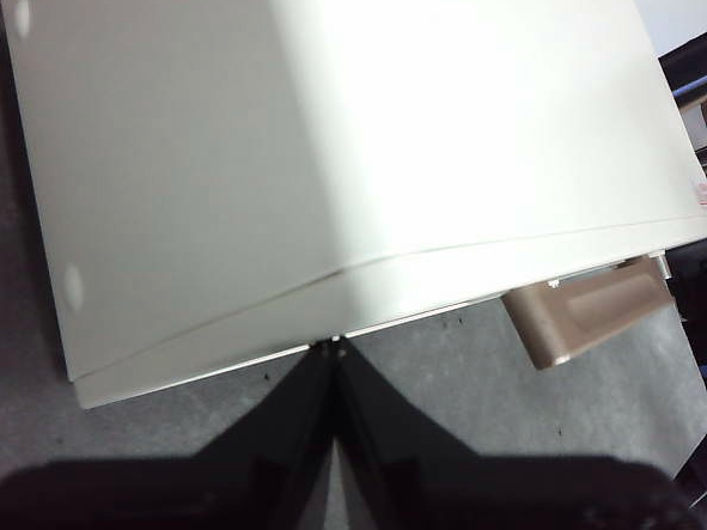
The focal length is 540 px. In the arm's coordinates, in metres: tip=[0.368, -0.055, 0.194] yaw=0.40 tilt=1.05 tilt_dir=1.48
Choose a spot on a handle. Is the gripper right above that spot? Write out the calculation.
Handle: pixel (587, 308)
Where the gripper would land: (78, 464)
Gap right in the picture ~ 0.111 m
Gap up in the picture ~ 0.041 m
Picture right, in the arm's axes = (cos(yaw), sin(yaw)) = (cos(0.40), sin(0.40)) = (0.921, 0.389)
Picture up, in the arm's axes = (-sin(yaw), cos(yaw)) = (-0.389, 0.921)
Move = gap right * picture right + gap up * picture up = 0.111 * (0.921, 0.389) + 0.041 * (-0.389, 0.921) = (0.086, 0.081) m
New position = tip + move = (0.368, -0.055) + (0.086, 0.081) = (0.454, 0.026) m
Length of the move = sqrt(0.086**2 + 0.081**2) = 0.118 m
Lined up (within 0.02 m)? 0.118 >= 0.02, so no
